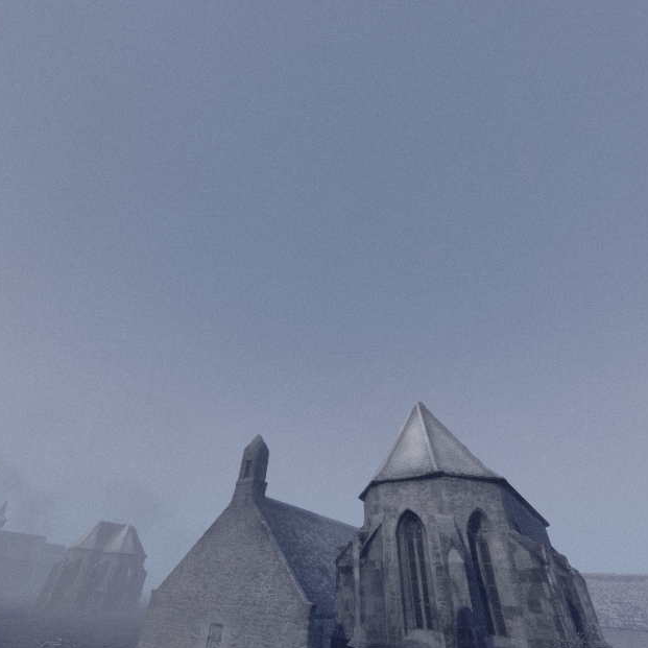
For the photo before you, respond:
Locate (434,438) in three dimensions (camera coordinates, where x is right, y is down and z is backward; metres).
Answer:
(5.18, 5.76, -15.56)

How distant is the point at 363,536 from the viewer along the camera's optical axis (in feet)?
41.9

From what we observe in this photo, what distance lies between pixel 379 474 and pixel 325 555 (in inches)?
490

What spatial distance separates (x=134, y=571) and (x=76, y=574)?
335 inches

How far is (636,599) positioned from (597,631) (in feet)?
157

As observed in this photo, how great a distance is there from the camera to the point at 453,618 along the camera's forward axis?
10.1 meters

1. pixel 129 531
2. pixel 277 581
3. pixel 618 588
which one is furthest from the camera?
pixel 129 531

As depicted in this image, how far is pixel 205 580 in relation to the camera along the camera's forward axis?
2060cm

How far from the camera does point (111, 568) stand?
5444 centimetres

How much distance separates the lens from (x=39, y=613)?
41.4m

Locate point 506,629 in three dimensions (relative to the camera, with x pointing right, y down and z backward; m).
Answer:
(6.02, 10.34, -10.78)

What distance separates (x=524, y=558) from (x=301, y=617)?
1101 centimetres

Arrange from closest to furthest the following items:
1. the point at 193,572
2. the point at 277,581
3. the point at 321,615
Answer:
the point at 321,615 → the point at 277,581 → the point at 193,572

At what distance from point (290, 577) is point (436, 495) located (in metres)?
10.3

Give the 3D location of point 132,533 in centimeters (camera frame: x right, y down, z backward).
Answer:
(-3580, 4057, -6071)

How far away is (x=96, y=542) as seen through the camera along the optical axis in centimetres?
5676

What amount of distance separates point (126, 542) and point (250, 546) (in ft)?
183

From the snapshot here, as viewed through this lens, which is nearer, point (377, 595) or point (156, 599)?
point (377, 595)

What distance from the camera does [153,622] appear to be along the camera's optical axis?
822 inches

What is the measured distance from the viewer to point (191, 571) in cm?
2155

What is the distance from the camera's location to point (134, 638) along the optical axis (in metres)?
27.5

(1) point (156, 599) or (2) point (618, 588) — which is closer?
(1) point (156, 599)

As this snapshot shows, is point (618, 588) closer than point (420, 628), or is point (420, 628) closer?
point (420, 628)
